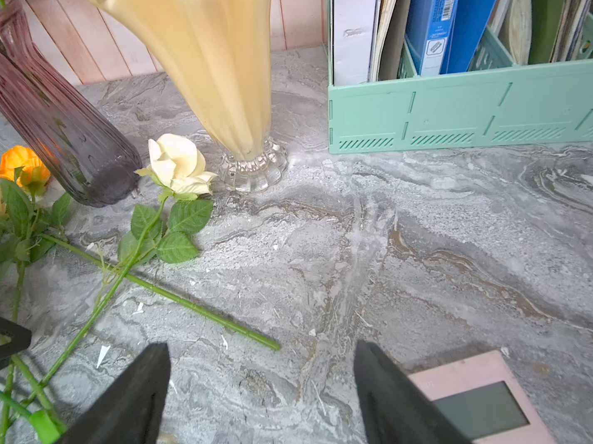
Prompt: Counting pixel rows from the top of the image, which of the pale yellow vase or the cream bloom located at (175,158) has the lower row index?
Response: the pale yellow vase

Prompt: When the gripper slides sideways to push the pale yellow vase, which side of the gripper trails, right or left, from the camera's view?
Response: right

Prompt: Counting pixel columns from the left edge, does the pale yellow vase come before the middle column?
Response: yes

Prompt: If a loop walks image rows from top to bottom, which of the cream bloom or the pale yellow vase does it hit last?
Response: the cream bloom

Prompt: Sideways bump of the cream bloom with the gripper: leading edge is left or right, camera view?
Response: left

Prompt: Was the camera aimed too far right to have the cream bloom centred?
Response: yes

